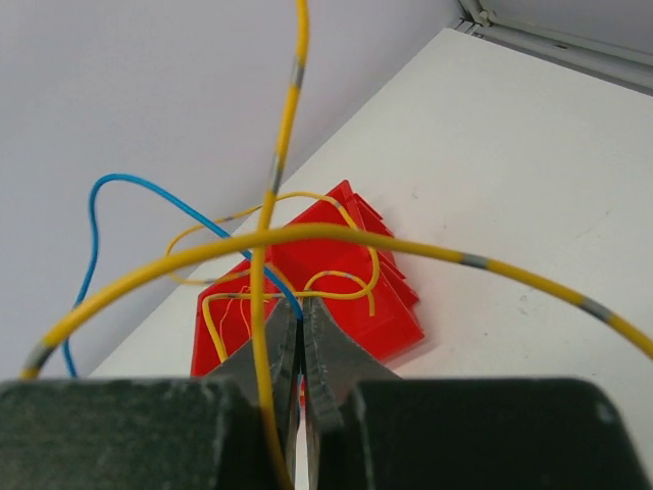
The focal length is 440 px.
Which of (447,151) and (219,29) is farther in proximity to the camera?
(219,29)

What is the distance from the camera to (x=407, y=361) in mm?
391

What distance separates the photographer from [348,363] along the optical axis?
8.6 centimetres

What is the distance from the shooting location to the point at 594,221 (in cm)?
34.9

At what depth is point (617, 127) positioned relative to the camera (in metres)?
0.383

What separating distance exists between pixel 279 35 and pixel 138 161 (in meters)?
0.288

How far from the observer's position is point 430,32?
0.681 m

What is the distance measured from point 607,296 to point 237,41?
55.2 cm

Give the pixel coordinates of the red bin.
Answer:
[361, 316]

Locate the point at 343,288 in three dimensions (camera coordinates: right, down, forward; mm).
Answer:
(18, 48, 493)

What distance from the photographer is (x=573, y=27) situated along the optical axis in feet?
1.601

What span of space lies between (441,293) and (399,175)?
193 mm

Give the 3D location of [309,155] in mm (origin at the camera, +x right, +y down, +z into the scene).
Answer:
(-29, -150, 742)

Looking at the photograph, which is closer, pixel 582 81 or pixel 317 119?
pixel 582 81

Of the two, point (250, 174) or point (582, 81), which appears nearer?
point (582, 81)

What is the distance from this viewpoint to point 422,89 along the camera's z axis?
62.3 centimetres

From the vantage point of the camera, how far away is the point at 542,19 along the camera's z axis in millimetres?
536

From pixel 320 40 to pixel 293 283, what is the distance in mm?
377
